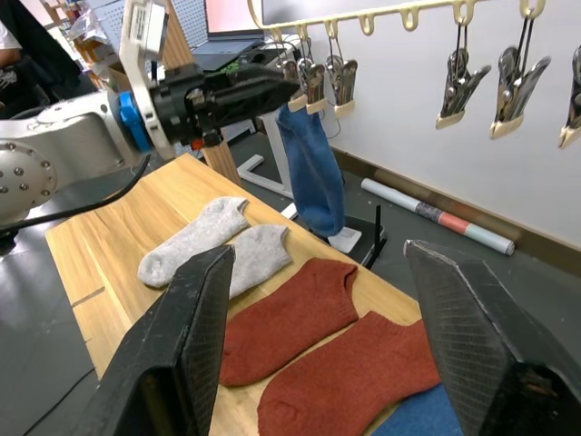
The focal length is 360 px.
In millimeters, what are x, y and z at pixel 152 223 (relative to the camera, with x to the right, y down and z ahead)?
(-224, 15, 575)

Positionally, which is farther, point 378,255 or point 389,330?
point 378,255

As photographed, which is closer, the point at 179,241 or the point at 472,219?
the point at 179,241

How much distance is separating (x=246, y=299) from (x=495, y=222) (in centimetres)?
102.2

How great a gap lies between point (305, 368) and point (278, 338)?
0.046 m

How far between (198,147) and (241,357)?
208mm

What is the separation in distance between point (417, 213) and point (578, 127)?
114.4cm

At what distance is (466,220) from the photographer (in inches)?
47.92

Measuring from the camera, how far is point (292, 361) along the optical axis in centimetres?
34.6

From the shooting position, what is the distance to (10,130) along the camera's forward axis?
250 millimetres

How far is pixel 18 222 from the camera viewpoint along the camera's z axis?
0.269 metres

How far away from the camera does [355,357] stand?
0.326 metres

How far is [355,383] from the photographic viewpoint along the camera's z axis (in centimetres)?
30.7

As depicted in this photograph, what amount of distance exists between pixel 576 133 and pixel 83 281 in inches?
22.52

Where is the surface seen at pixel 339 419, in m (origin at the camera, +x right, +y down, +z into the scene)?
(0.041, 0.169, 0.290)

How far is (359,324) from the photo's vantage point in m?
0.353

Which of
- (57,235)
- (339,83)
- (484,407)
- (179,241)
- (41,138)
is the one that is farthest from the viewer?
(57,235)

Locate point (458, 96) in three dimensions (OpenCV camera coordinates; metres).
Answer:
(0.109, -0.076, 0.227)

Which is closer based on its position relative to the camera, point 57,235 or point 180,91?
point 180,91

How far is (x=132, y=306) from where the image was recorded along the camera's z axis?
44.9 centimetres

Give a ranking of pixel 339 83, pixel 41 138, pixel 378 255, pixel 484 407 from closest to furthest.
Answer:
1. pixel 484 407
2. pixel 41 138
3. pixel 339 83
4. pixel 378 255

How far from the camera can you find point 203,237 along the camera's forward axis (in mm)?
512
